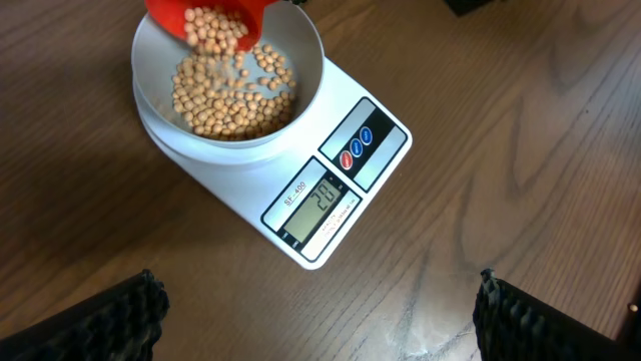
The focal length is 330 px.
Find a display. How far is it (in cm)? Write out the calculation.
Location: (324, 196)
Edge pixels: (292, 236), (332, 185)
Size in pixels = sqrt((332 - 292)^2 + (236 - 185)^2) = 65 px
True size: about 5.2 cm
Distance = focal length * true size / size in pixels = 330 * 5.2 / 65 = 26.4 cm
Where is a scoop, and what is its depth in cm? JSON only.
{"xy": [167, 23], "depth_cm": 20.4}
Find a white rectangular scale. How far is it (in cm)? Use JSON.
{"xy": [301, 195], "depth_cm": 26.1}
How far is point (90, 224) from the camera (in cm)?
24.7
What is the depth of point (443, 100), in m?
0.33
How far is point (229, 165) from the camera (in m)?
0.25
